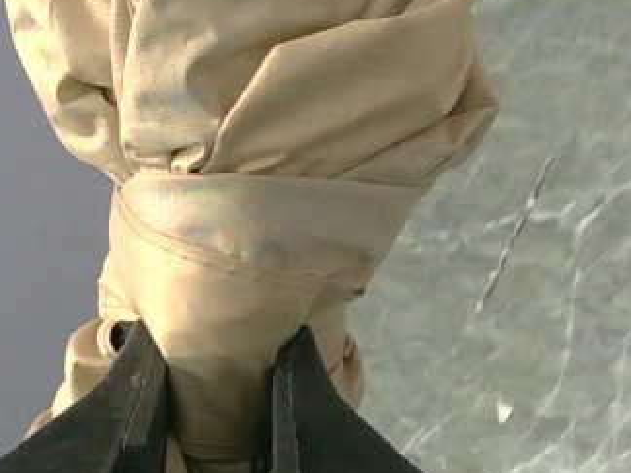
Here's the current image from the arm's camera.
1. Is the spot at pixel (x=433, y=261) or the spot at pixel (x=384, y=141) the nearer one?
the spot at pixel (x=384, y=141)
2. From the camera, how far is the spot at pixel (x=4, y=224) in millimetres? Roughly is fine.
around 679 mm
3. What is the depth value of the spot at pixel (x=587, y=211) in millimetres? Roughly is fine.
around 492 mm
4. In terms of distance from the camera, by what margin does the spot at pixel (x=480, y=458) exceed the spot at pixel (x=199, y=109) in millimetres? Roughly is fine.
around 375 mm
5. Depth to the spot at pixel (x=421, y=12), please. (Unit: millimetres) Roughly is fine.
around 112 mm
